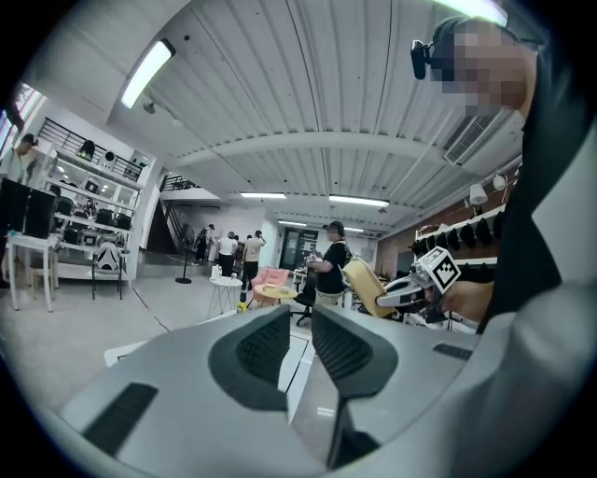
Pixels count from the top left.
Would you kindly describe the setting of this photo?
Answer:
It is a large, open indoor space with a pale floor, shelving and several people standing around.
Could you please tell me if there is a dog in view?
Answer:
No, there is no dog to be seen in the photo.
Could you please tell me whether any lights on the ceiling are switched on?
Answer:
Yes, several long ceiling lights are glowing.
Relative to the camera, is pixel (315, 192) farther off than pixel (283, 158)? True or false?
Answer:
true
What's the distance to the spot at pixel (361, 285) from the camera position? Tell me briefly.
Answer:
0.31 m from the camera.
